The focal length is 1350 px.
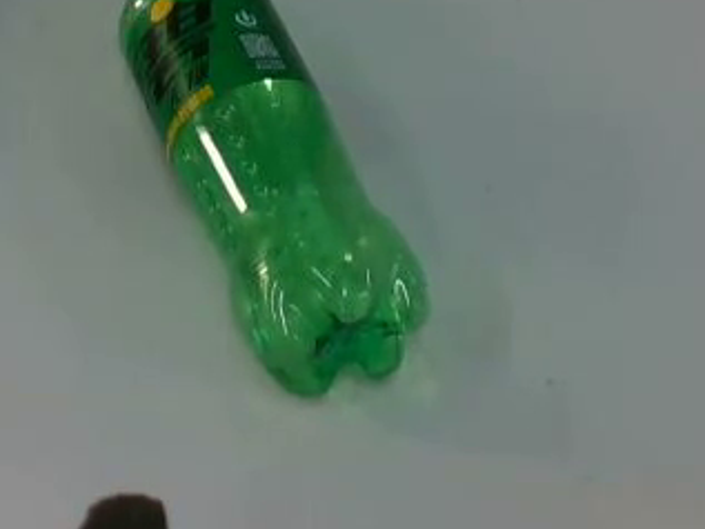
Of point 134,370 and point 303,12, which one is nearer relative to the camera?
point 134,370

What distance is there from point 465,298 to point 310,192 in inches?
2.89

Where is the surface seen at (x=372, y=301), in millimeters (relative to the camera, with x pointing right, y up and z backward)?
(6, -12, -438)

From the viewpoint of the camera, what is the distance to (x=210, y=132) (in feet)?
1.509

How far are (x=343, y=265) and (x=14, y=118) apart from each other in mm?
169

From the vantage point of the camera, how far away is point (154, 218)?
501mm

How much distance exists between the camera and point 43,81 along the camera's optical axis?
1.780 feet

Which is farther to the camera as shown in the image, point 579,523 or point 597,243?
point 597,243

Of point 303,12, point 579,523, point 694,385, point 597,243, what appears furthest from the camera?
point 303,12

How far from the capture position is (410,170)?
1.722 feet

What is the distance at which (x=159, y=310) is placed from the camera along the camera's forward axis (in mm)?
475

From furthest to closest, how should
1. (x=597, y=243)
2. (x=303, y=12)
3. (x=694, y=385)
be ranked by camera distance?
1. (x=303, y=12)
2. (x=597, y=243)
3. (x=694, y=385)

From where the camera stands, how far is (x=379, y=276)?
0.441 m

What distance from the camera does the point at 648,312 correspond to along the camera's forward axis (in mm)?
490

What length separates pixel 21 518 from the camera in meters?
0.422

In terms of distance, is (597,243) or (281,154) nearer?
(281,154)

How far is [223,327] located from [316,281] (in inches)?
1.98

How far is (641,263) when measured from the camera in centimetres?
50.3

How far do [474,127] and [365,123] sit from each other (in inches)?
1.69

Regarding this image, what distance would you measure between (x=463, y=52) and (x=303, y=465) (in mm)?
209

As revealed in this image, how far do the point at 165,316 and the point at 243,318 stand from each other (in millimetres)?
34

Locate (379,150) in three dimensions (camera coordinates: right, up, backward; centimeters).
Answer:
(1.0, 4.5, -53.0)

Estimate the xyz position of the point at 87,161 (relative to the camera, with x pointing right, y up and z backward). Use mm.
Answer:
(-102, 40, -518)
